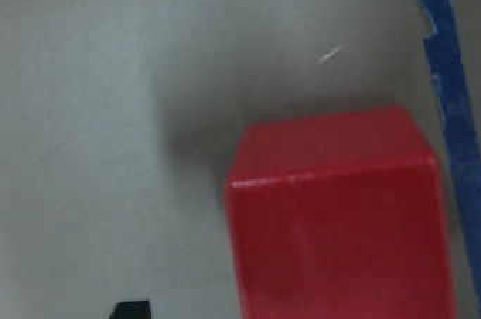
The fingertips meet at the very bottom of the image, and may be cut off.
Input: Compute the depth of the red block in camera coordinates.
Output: approximately 14.4 cm
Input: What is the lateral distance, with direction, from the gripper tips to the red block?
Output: left 0.4 cm
